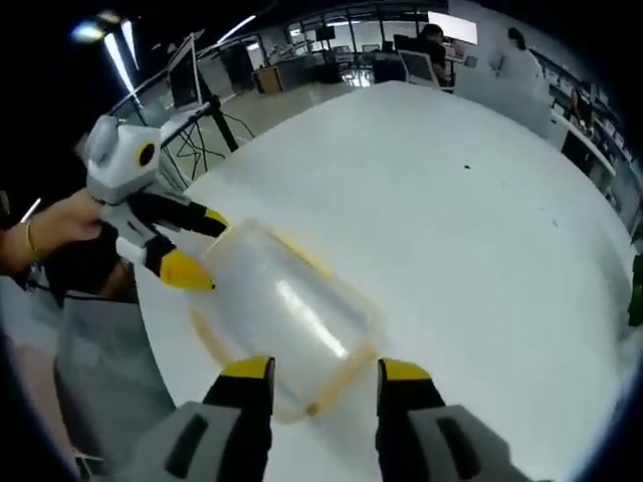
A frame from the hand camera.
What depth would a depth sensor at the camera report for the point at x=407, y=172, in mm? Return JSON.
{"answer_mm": 306}
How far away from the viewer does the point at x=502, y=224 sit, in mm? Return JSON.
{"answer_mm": 223}
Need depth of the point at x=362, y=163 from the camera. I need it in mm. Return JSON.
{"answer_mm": 338}
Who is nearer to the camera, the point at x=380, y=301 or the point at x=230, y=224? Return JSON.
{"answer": "point at x=380, y=301"}
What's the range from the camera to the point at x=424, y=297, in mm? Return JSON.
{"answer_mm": 202}
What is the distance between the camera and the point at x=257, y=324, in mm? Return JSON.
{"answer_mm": 221}
